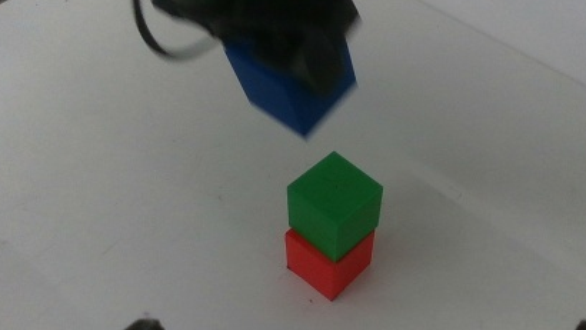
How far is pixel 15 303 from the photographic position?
0.508 meters

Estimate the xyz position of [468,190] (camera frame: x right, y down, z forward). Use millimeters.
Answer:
(162, 24, 589)

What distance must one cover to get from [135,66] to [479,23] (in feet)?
1.243

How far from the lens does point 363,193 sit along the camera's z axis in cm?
45.3

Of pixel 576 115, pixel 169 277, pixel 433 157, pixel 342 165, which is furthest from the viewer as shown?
pixel 576 115

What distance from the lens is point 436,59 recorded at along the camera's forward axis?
70.8 centimetres

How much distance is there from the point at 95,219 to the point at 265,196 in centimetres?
14.7

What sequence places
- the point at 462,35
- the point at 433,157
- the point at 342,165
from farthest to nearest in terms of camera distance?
the point at 462,35
the point at 433,157
the point at 342,165

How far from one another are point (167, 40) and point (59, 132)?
0.162 metres

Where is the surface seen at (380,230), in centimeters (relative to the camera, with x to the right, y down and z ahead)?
(7.7, 5.7, 55.7)

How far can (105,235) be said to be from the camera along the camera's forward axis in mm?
551

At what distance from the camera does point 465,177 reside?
23.60 inches

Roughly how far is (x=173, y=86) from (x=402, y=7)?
288mm

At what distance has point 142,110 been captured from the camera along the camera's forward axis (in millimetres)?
646

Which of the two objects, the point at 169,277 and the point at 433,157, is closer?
the point at 169,277

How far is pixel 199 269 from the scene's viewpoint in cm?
52.9

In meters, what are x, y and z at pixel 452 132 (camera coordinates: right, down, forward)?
(0.158, -0.033, 0.637)

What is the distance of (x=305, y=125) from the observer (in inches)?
14.68

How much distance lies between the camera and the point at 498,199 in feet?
1.913

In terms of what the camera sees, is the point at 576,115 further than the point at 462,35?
No

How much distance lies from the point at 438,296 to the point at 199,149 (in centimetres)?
25.9

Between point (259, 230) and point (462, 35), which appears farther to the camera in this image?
point (462, 35)

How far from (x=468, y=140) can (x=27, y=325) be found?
422 millimetres
